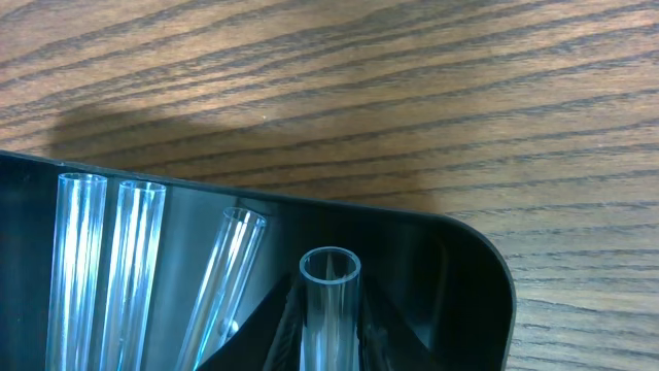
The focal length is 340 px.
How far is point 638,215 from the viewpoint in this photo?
116 millimetres

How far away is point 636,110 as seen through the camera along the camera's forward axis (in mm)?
115

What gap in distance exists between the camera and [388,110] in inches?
5.06

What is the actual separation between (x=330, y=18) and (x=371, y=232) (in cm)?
8.5

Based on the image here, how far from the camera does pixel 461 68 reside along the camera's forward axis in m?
0.123

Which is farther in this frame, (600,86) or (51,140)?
(51,140)

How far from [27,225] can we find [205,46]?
0.386 ft

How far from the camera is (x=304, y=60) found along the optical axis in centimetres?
13.3

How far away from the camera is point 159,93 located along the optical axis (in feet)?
0.470

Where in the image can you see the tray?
[474, 278]

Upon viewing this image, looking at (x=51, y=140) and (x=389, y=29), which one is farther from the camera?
(x=51, y=140)

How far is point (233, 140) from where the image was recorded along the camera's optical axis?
5.45 inches

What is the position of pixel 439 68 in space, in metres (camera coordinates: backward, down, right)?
(-0.125, -0.045, 0.041)

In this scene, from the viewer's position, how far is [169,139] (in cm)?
14.3

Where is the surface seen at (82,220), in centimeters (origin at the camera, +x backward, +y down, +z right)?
(-14.8, 1.4, -10.8)

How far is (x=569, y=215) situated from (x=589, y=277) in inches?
0.92

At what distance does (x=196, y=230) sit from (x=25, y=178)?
0.280ft

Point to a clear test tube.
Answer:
(330, 294)

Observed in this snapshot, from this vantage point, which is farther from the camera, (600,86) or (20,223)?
(20,223)
